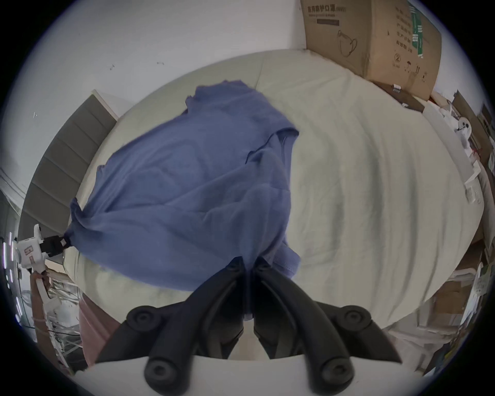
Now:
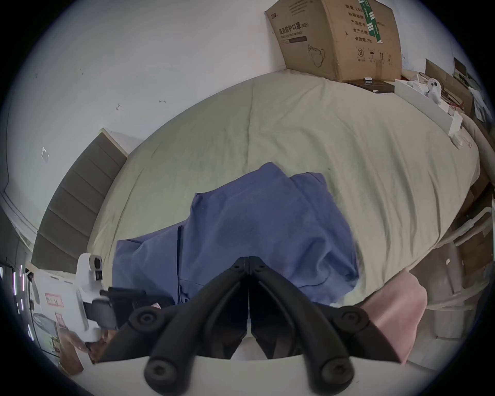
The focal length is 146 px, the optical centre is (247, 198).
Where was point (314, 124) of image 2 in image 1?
[332, 128]
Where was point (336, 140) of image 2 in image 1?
[355, 160]
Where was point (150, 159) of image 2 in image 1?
[135, 130]
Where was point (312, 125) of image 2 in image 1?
[329, 128]
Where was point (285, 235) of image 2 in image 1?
hidden
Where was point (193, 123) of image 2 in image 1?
[187, 92]
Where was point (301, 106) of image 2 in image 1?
[318, 97]
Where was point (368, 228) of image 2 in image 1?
[359, 289]
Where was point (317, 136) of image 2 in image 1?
[333, 146]
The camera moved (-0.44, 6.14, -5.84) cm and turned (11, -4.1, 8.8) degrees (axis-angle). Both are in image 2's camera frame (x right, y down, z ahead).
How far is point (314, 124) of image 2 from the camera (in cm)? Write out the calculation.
Same point in image 1: (332, 128)
Lens distortion: too large to triangulate
Estimated depth ≈ 27.6 cm
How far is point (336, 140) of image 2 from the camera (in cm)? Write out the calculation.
Same point in image 1: (355, 160)
Lens distortion: too large to triangulate
Estimated depth ≈ 23.1 cm
